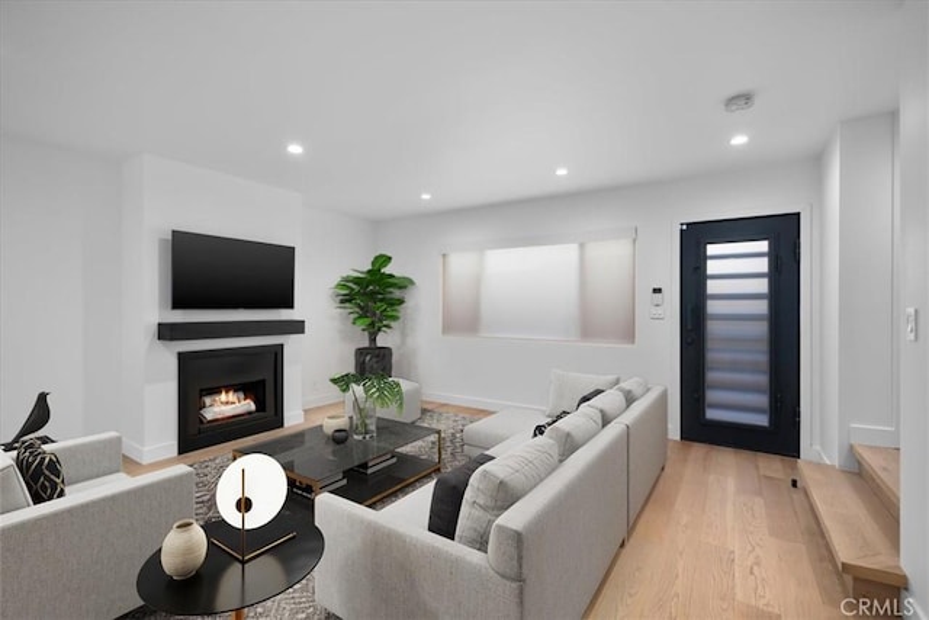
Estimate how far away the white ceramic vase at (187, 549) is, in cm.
129.9
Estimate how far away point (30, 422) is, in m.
2.199
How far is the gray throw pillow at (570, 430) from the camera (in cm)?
209.7
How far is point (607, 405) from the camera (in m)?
2.670
